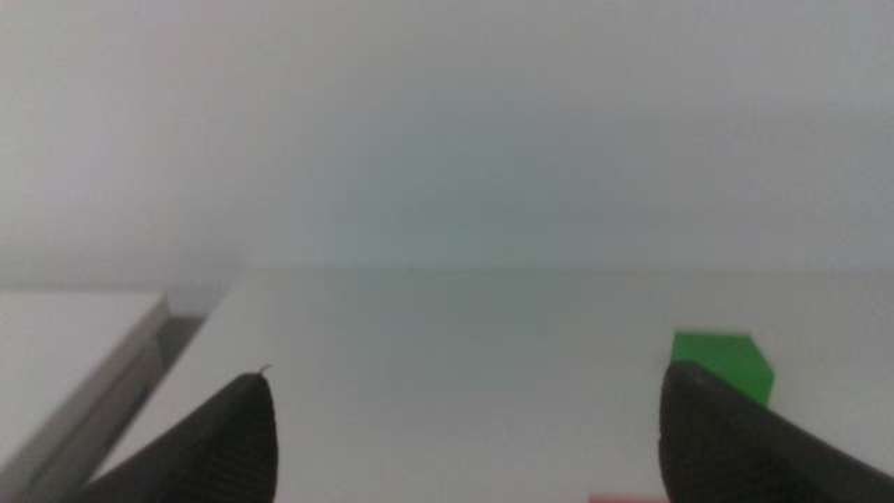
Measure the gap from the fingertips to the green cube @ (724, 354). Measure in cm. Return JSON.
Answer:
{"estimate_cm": 38.4}
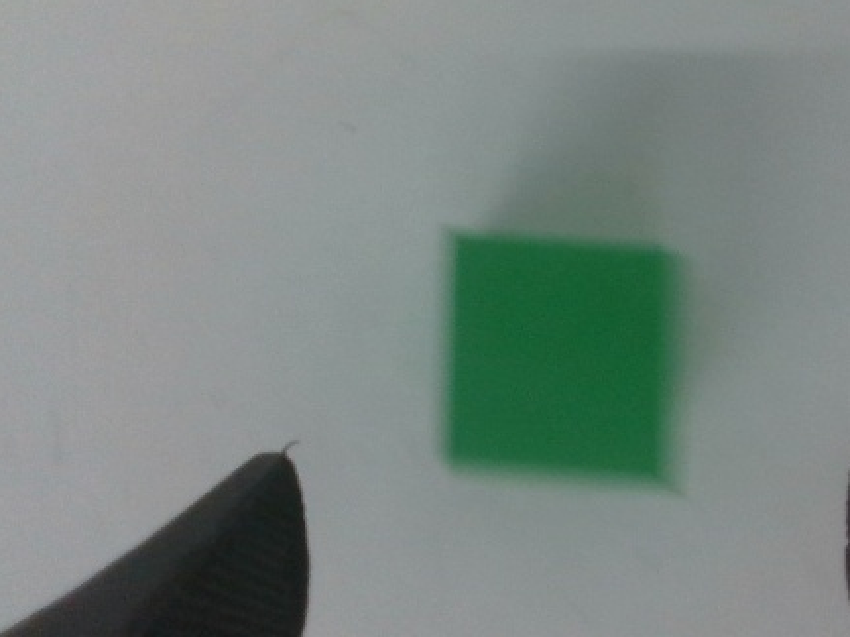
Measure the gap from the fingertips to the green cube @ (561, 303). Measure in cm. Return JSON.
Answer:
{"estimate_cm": 10.9}
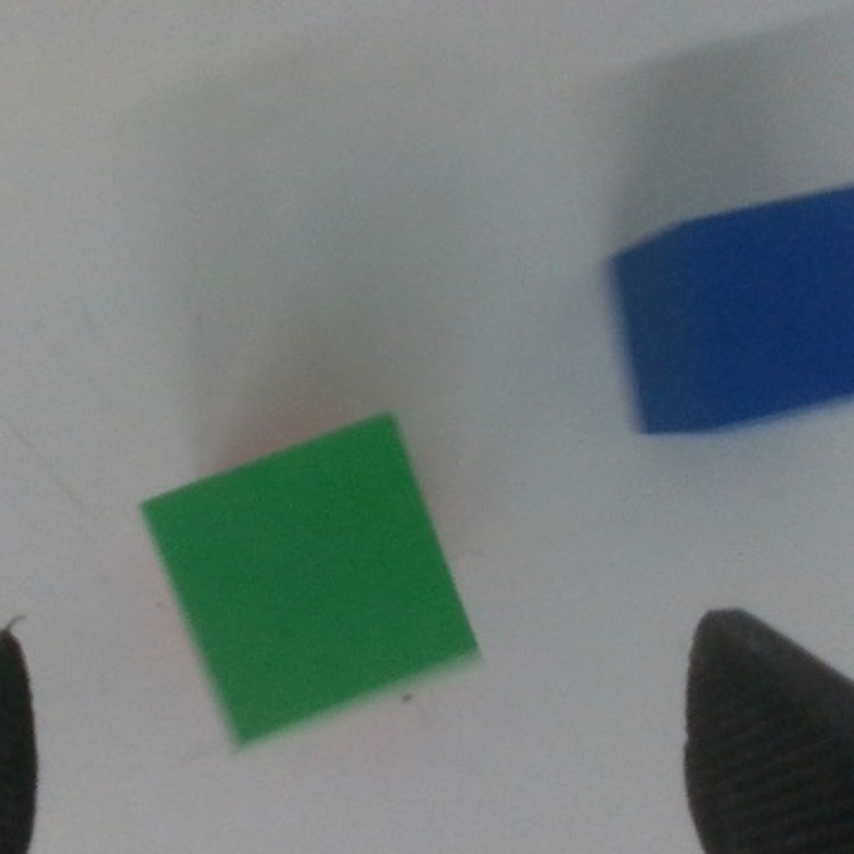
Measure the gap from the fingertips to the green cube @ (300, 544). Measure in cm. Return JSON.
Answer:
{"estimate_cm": 8.5}
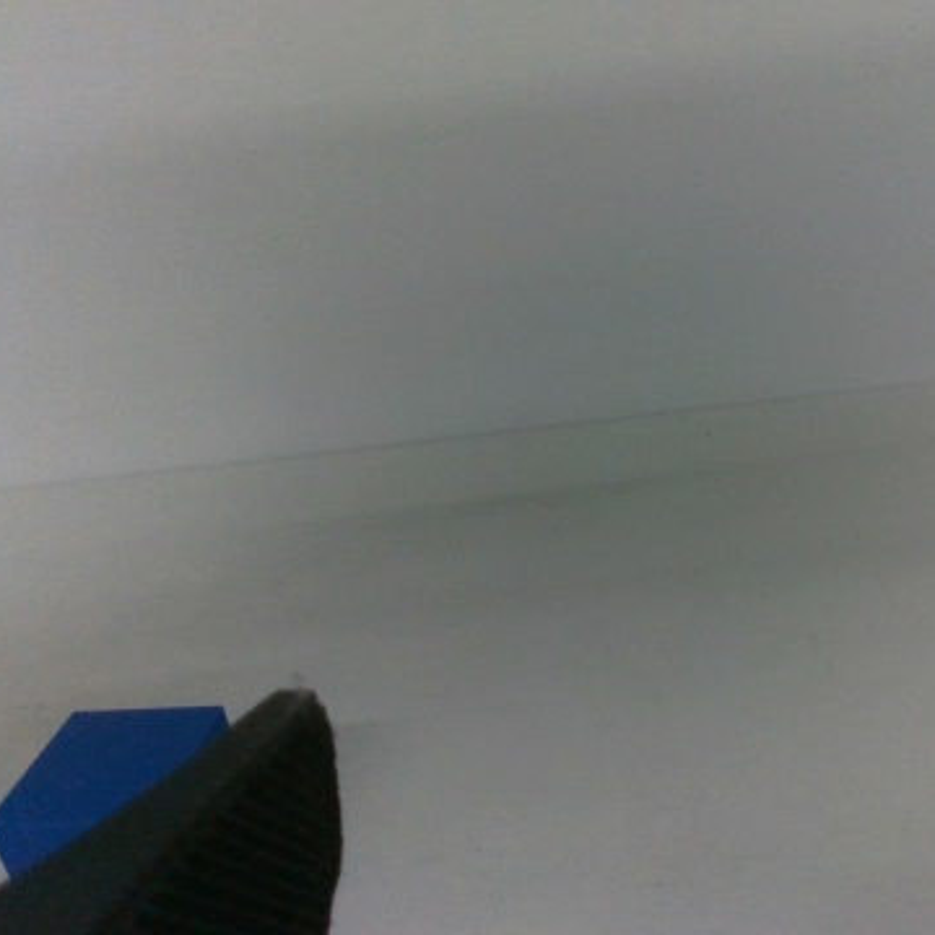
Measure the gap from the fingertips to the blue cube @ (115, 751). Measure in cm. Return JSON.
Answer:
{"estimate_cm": 28.4}
